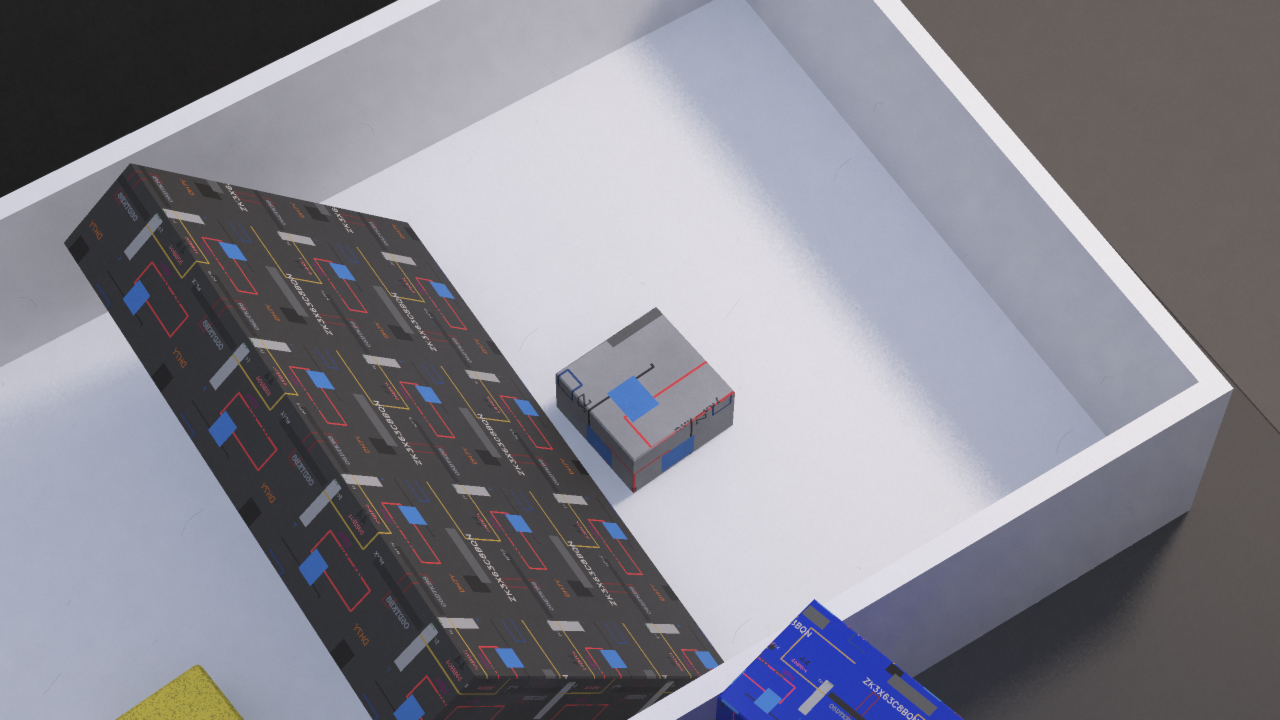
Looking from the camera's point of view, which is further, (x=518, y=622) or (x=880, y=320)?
(x=880, y=320)

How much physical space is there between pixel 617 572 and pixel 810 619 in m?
0.193

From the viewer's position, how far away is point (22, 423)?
58.55 inches

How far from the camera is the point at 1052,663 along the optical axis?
56.19 inches

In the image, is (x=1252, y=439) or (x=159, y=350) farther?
(x=1252, y=439)

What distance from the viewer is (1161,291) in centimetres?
256.1

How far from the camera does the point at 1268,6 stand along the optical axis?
2719 millimetres

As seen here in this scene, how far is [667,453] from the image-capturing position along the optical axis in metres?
1.460

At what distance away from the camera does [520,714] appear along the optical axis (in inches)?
49.86

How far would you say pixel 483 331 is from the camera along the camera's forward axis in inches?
58.07

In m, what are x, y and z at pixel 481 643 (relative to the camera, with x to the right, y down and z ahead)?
(-0.066, 0.118, 1.233)

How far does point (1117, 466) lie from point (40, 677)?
519 millimetres

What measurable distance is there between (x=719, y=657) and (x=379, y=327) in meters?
0.222

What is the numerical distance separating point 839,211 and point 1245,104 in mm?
1201

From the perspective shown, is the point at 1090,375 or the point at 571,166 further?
the point at 571,166

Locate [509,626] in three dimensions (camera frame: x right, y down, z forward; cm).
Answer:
(-5.6, 11.3, 126.2)

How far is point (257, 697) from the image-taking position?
1412mm
